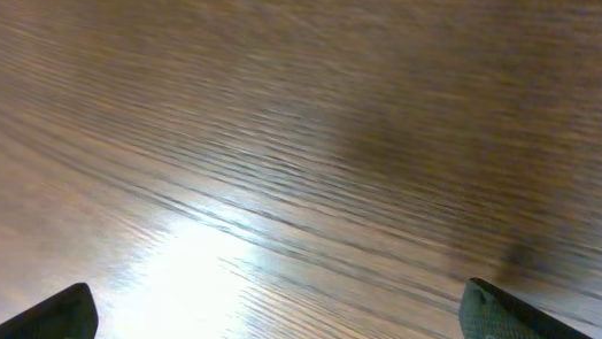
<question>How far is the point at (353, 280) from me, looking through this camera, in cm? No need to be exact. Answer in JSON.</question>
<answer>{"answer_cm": 12}</answer>
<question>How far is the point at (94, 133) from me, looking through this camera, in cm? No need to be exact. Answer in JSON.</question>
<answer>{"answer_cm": 17}</answer>
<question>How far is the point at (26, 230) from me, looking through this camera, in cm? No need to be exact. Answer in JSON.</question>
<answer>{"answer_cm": 21}</answer>
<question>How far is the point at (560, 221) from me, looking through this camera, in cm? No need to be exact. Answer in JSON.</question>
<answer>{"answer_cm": 9}</answer>
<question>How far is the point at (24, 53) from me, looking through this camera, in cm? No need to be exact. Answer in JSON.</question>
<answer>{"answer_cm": 18}</answer>
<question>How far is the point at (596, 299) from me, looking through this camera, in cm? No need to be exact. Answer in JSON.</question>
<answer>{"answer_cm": 9}</answer>
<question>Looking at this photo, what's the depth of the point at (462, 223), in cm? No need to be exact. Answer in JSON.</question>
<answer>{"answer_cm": 10}</answer>
